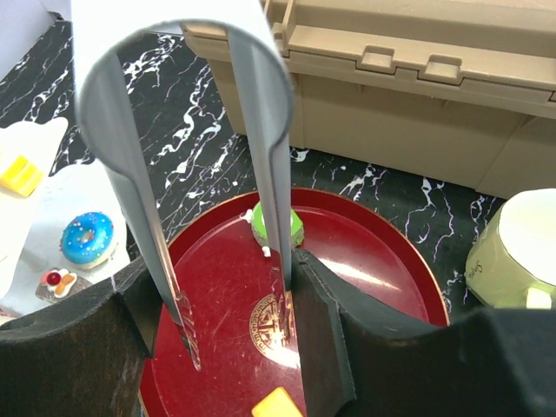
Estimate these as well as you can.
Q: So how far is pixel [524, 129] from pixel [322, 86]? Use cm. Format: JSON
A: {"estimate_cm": 17.7}
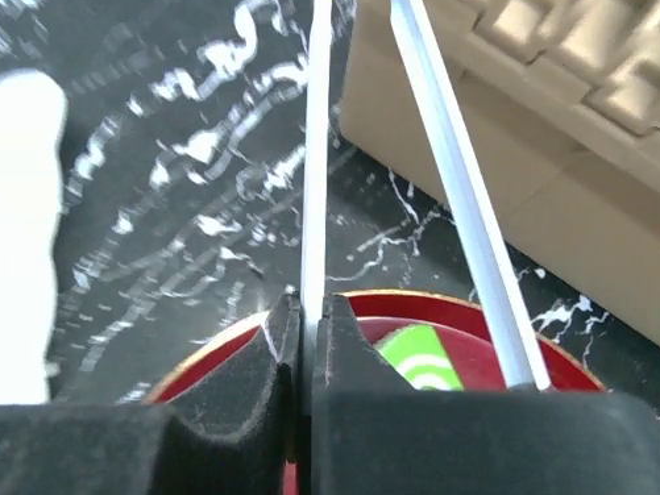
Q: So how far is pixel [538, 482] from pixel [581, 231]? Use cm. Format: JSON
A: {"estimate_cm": 27.2}
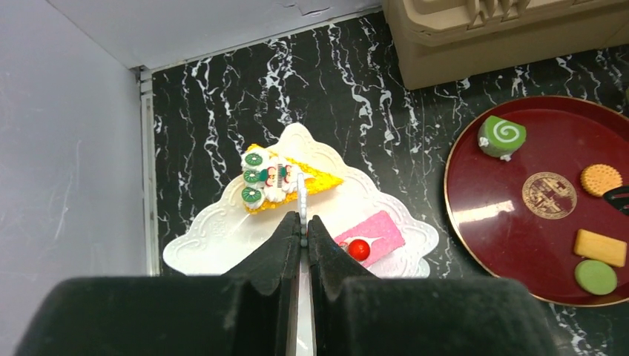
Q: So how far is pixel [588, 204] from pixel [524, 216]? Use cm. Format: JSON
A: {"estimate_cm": 8.9}
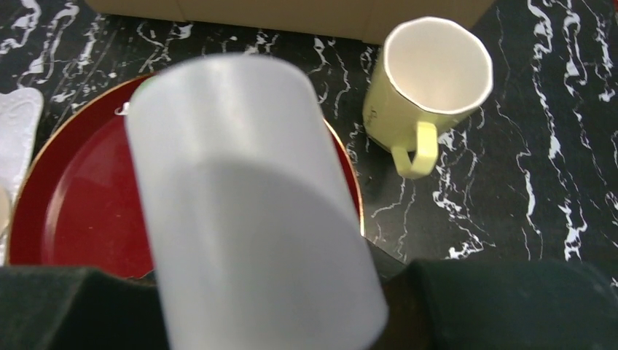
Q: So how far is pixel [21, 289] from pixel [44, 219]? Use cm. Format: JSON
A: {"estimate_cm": 33.1}
